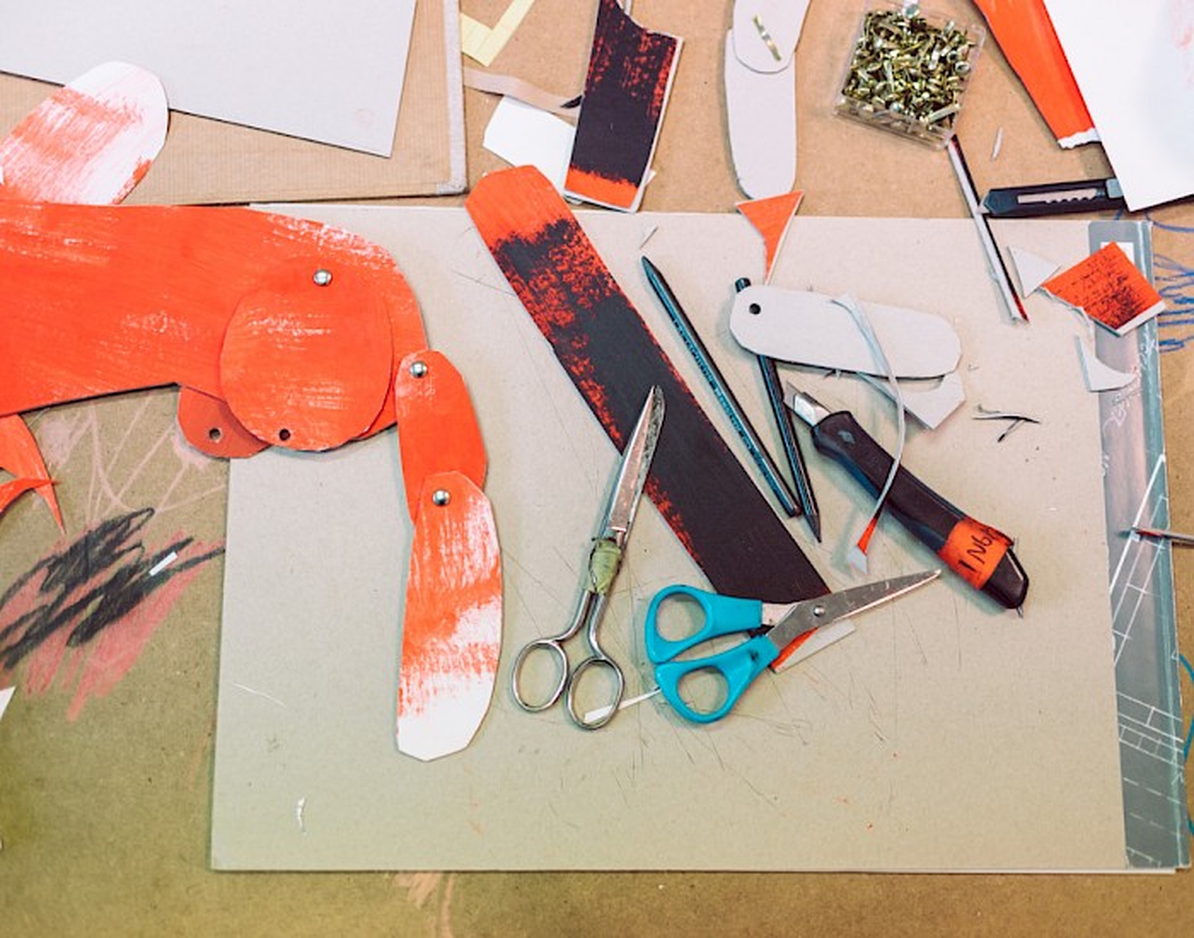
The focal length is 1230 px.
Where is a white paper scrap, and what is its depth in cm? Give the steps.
Position in the image: (531, 138)
Edges: (493, 115), (567, 162)
Size in pixels = √((567 - 493)² + (162 - 115)²) = 88 px
Real size ≈ 5.2 cm
Distance from the camera = focal length × real size / size in pixels = 1230 × 5.2 / 88 = 72.7 cm
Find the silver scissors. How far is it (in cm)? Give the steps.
Position in the image: (601, 580)
Edges: (573, 720), (655, 386)
Size in pixels = √((655 - 573)² + (720 - 386)²) = 344 px
Real size ≈ 18.8 cm
Distance from the camera = focal length × real size / size in pixels = 1230 × 18.8 / 344 = 67.2 cm
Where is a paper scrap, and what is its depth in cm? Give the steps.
Position in the image: (1107, 290)
Edges: (1060, 273), (1164, 307)
Size in pixels = √((1164 - 1060)² + (307 - 273)²) = 109 px
Real size ≈ 6.3 cm
Distance from the camera = focal length × real size / size in pixels = 1230 × 6.3 / 109 = 71.1 cm
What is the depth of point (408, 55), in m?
0.732
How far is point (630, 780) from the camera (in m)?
0.670
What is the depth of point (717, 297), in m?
0.711
